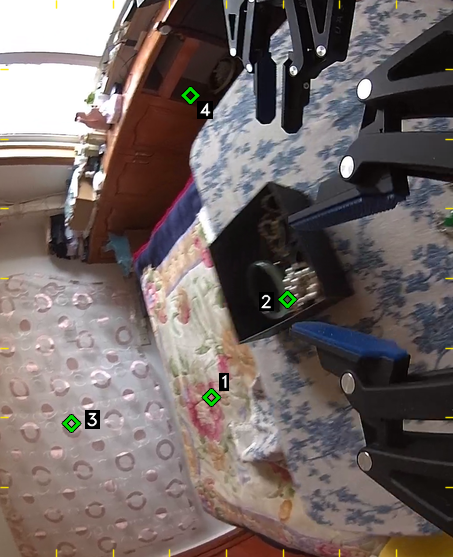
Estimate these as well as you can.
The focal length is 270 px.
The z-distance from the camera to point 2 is 0.3 m.
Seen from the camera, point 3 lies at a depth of 1.4 m.
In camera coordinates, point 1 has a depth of 1.0 m.
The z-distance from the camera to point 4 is 1.2 m.
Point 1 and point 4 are 1.5 m apart.
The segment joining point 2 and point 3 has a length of 1.9 m.
